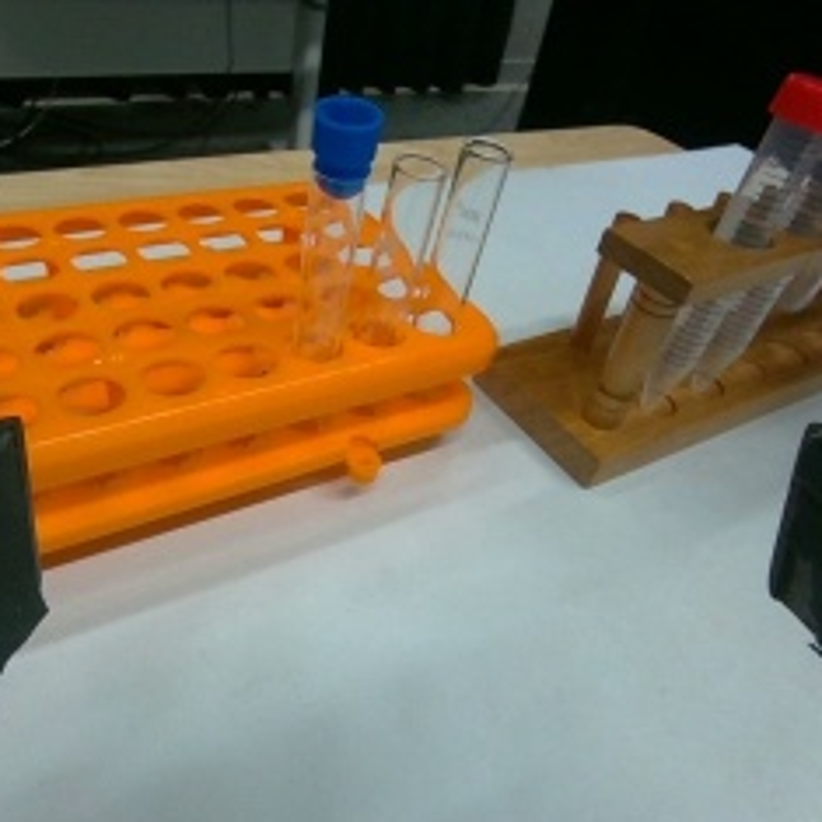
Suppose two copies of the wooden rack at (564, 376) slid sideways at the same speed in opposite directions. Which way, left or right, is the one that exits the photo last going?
Left.
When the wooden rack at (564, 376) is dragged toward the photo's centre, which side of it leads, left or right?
Left.
